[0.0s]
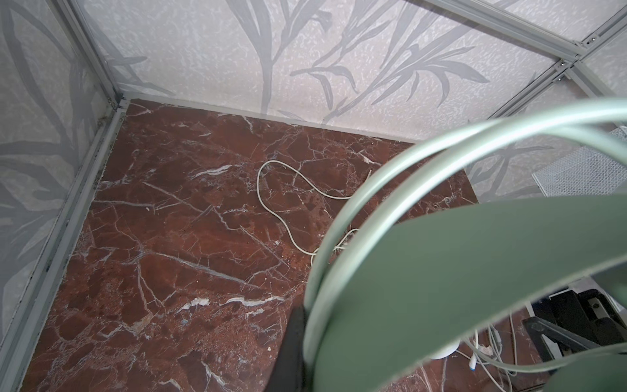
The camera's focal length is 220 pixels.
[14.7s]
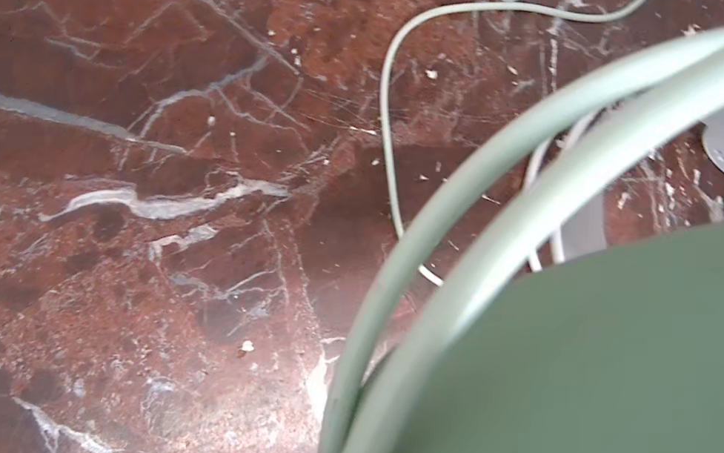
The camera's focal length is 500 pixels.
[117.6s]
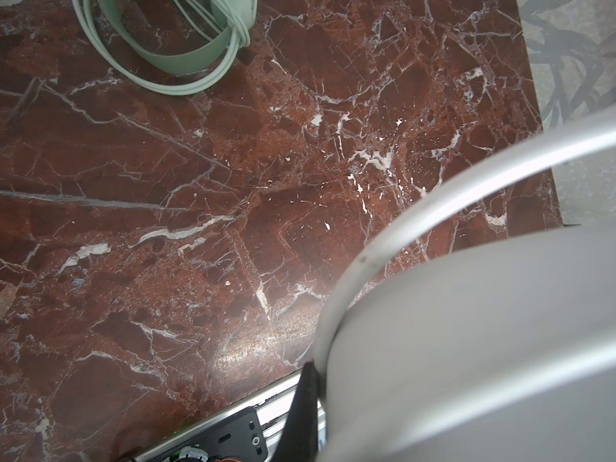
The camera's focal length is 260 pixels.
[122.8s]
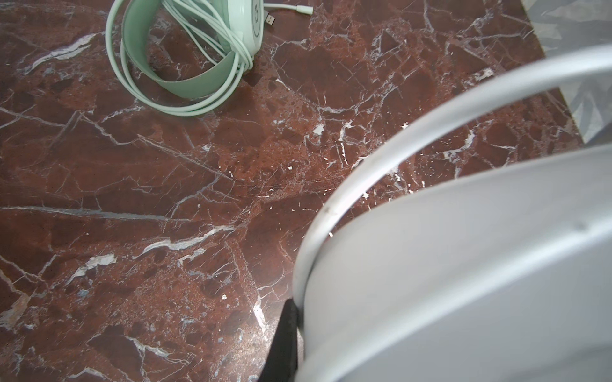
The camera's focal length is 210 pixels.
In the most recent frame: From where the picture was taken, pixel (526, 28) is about 48 centimetres away.
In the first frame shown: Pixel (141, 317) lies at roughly 39 centimetres from the camera.
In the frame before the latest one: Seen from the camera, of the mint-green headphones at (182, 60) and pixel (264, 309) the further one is pixel (264, 309).
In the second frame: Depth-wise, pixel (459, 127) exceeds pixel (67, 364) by 7 centimetres.
